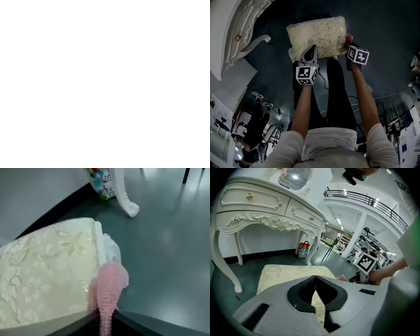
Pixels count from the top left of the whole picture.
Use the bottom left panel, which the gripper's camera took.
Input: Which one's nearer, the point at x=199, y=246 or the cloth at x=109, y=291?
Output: The cloth at x=109, y=291, I think.
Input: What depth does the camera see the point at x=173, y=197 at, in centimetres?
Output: I'd say 66.7 centimetres.
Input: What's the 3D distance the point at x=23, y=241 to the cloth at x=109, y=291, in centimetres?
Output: Around 17.5 centimetres, point to point.
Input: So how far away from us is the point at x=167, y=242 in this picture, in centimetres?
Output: 55.5 centimetres.
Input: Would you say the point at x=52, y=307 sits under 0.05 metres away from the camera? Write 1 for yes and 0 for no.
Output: 0
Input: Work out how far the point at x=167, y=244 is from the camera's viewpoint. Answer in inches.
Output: About 21.7 inches.
